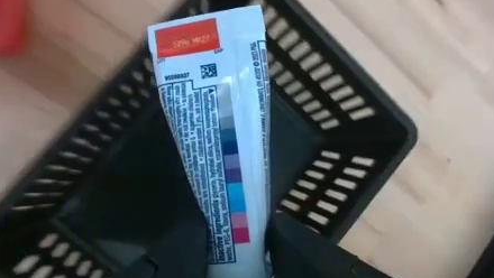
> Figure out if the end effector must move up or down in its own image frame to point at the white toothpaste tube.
up
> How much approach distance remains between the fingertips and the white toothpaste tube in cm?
0.9
